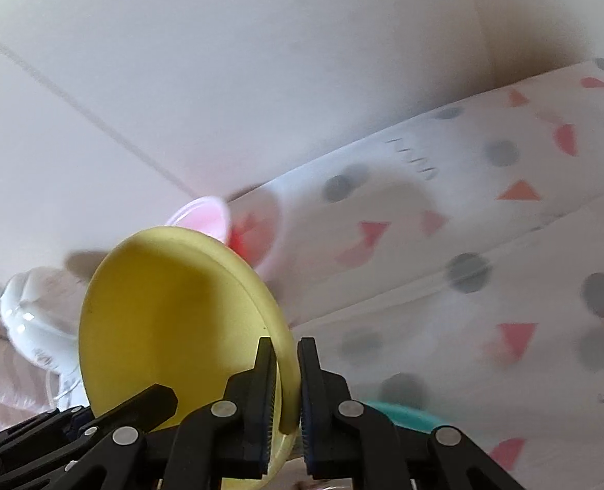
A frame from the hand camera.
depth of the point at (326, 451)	0.064 m
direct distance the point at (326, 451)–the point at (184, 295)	0.117 m
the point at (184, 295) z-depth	0.156 m
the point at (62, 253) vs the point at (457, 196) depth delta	0.141 m
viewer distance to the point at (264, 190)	0.312 m
